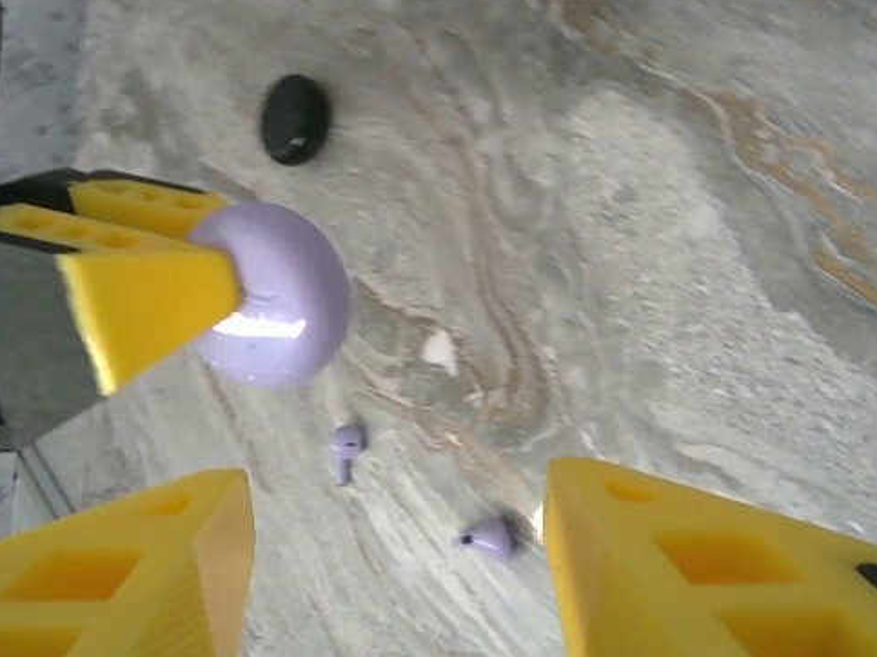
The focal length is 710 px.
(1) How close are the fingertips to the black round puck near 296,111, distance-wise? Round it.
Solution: Looks like 30 cm.
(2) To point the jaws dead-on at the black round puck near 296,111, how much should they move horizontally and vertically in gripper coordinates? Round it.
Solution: It's 5 cm left and 3 cm down.
